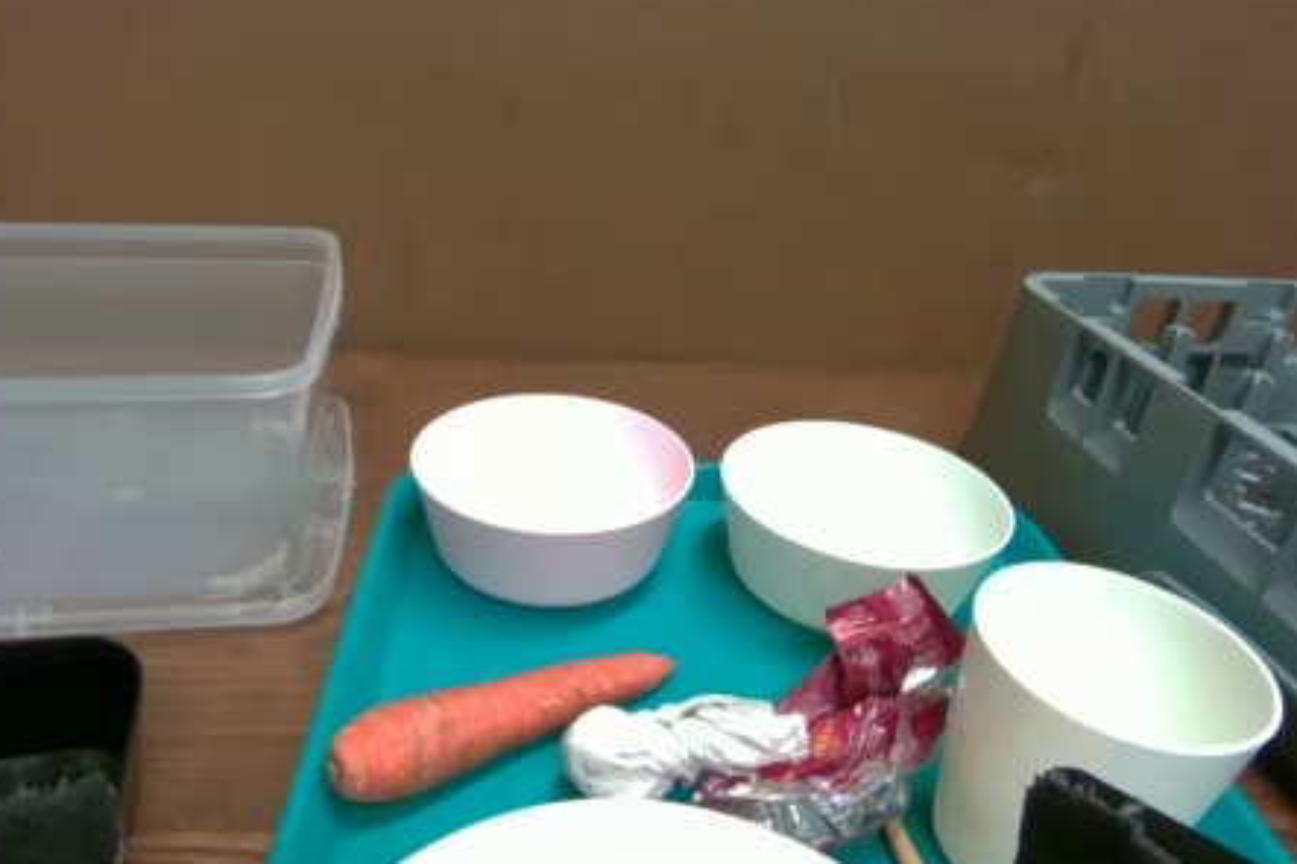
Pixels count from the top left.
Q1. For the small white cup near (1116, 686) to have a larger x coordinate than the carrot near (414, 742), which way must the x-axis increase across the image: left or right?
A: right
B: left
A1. A

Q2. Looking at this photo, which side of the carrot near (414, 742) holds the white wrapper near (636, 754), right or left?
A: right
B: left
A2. A

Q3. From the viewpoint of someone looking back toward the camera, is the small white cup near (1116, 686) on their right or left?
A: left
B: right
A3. A

